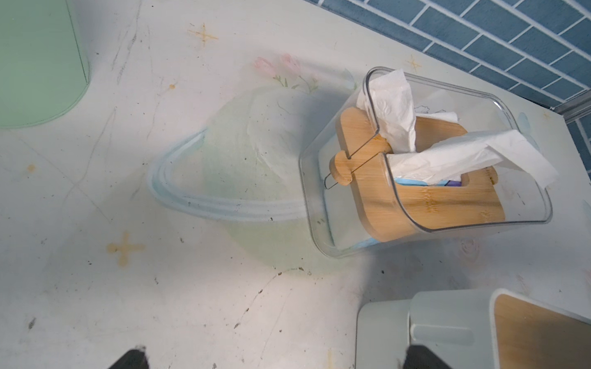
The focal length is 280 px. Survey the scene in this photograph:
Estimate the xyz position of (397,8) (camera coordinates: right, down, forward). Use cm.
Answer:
(15.9, -26.0, 46.1)

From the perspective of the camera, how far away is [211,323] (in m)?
0.202

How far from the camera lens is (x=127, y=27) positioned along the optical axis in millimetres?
259

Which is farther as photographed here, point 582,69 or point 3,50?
point 582,69

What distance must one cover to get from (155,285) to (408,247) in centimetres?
25.6

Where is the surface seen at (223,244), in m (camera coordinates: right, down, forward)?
(-0.062, 0.048, 0.226)

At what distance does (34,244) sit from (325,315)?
0.225 meters

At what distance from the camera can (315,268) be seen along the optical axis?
256 millimetres

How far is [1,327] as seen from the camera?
0.150 meters

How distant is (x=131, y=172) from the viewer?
0.214m

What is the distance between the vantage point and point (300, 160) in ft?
0.955

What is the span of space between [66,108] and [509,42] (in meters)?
0.671

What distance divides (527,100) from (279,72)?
0.585 meters

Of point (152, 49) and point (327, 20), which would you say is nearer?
point (152, 49)

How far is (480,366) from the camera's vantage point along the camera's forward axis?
0.499ft

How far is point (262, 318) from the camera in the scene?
0.720ft

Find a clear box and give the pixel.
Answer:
(322, 204)

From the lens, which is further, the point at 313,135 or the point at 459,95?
the point at 313,135
